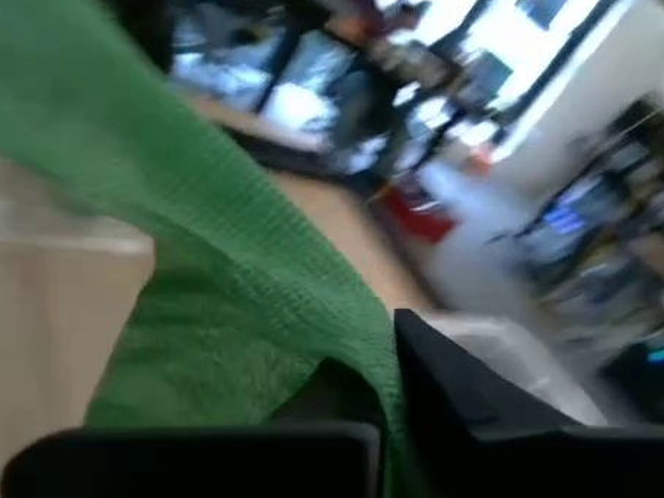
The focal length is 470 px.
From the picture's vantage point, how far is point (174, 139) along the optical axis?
4.22 inches

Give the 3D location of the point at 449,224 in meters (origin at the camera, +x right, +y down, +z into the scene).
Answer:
(0.745, -0.152, 2.972)

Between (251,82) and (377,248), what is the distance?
2.560 m

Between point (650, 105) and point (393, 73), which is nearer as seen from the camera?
point (393, 73)

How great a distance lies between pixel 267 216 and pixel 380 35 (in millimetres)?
2350

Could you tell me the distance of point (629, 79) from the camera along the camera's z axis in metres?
3.422

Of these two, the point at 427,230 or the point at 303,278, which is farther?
the point at 427,230

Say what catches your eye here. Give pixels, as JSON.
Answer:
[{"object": "bandage", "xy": [238, 310]}]

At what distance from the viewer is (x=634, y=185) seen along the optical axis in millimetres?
3254

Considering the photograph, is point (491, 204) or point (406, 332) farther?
point (491, 204)

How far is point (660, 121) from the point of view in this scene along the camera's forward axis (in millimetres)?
3197

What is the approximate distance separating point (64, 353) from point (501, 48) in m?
3.913

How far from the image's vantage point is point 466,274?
9.552ft

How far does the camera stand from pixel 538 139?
12.261 feet

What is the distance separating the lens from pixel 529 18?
136.49 inches

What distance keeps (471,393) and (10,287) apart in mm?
363

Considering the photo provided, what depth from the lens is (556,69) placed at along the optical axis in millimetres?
3601

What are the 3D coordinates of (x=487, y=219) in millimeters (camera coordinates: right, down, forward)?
(1271, -244, 3818)
